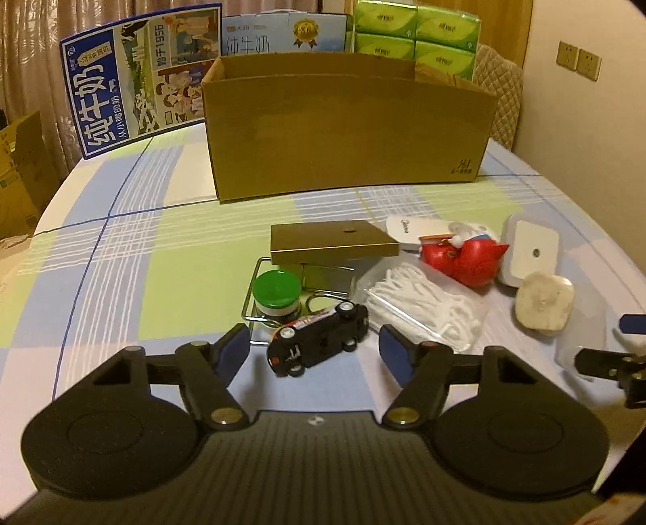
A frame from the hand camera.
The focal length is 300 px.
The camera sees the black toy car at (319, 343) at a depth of seventeen centimetres.
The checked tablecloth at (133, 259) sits twenty-four centimetres from the camera.
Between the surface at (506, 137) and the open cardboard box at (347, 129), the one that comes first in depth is the open cardboard box at (347, 129).
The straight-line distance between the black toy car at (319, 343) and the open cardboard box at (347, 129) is twenty-one centimetres.
